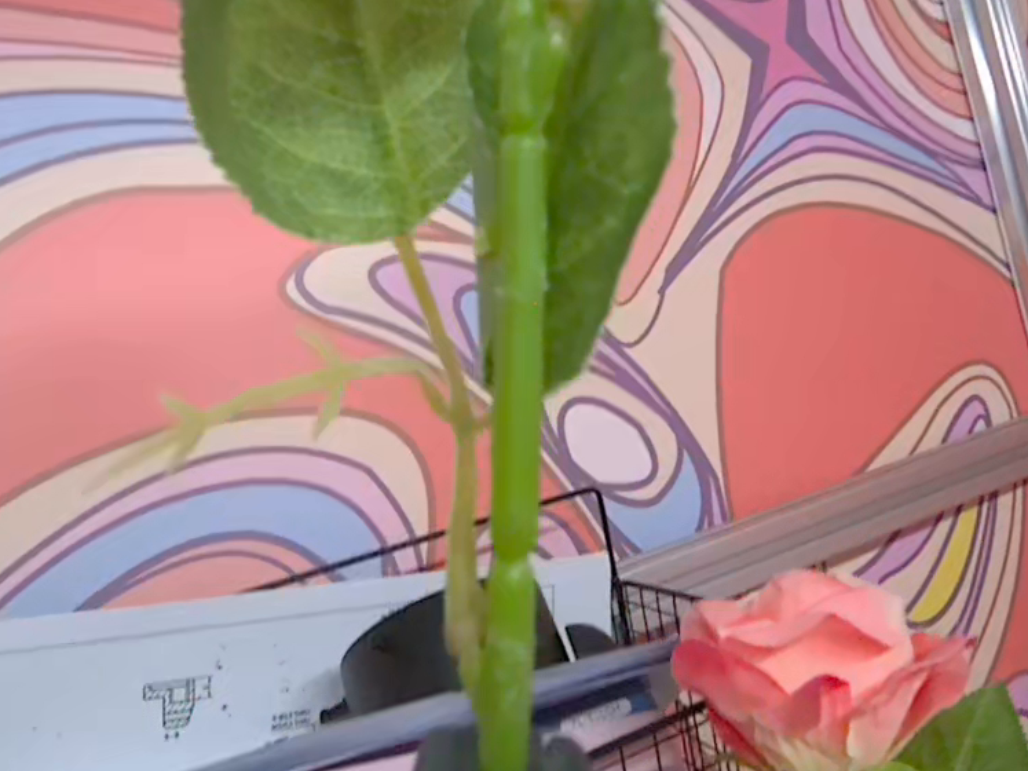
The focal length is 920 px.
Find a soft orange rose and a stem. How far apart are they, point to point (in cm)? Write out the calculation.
Soft orange rose: pixel (819, 684), depth ~ 25.6 cm
Stem: pixel (516, 594), depth ~ 8.6 cm
Gap in the image plane ~ 11.8 cm
Depth gap = 25.6 - 8.6 = 17.0 cm
Straight-line distance = sqrt(gap in the image plane**2 + depth gap**2) = sqrt(11.8**2 + 17.0**2) = 20.7 cm
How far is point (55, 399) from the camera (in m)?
0.415
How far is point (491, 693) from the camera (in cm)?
8.6
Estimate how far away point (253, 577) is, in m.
0.436
